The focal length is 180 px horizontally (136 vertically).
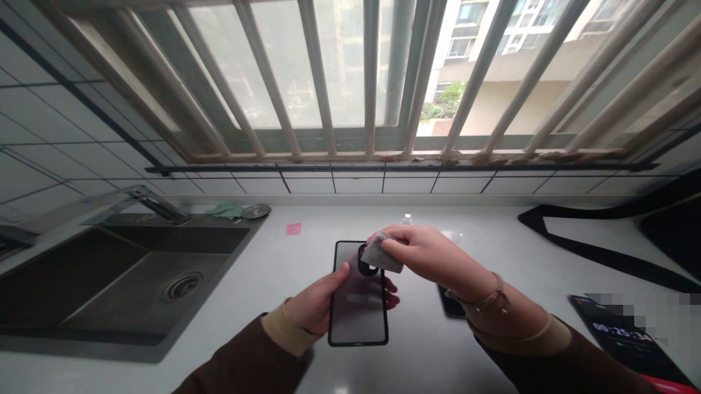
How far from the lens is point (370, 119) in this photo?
396 mm

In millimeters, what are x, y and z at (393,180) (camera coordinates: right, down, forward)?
(111, -68, 521)

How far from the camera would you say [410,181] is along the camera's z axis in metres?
0.523

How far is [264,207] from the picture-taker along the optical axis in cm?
58.2

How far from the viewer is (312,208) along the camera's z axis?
0.592 meters

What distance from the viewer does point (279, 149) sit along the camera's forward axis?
47.6cm

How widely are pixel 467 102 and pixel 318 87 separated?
0.307m

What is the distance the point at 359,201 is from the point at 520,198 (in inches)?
19.09

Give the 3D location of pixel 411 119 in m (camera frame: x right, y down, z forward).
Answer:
(0.127, -0.235, 0.397)

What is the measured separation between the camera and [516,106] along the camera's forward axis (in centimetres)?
35.6

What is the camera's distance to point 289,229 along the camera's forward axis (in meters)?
0.502

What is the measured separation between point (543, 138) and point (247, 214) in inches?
32.97

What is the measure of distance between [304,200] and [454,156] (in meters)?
0.466

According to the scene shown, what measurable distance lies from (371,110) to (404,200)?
0.341 metres

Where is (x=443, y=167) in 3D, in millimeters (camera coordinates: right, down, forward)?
(237, -108, 472)

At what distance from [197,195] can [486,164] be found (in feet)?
2.925

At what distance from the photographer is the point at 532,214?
20.07 inches

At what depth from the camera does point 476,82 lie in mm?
333
